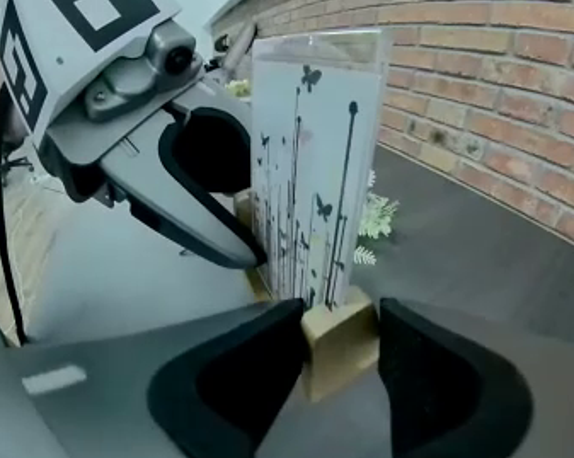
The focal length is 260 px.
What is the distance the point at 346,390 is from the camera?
0.740ft

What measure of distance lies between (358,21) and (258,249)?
2.806ft

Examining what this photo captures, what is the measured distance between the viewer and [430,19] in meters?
0.418

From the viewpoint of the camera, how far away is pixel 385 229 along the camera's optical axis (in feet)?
1.154

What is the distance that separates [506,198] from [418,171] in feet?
0.739

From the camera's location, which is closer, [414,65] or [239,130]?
[239,130]

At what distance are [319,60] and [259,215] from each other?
0.083 m

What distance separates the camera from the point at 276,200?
11.8cm

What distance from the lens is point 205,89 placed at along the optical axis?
0.157m

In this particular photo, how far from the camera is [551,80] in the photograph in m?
0.247

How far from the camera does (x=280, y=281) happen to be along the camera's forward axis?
0.439ft

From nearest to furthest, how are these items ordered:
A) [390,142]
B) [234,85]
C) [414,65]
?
1. [414,65]
2. [390,142]
3. [234,85]

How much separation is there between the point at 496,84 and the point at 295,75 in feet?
1.731

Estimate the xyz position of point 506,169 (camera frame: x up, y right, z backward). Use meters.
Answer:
(0.105, 0.439, -0.391)

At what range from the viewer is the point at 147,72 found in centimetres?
12.0

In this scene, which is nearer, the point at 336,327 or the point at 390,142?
the point at 336,327

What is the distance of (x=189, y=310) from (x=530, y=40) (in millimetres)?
686

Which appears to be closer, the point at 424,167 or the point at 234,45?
the point at 424,167

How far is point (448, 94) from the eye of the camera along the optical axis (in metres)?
0.455

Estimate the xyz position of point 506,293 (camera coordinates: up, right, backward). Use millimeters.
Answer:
(-102, 282, -269)

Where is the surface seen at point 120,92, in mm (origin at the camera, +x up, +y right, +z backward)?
(63, -87, -112)

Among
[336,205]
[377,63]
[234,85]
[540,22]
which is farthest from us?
[234,85]

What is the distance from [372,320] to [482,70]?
1.846ft
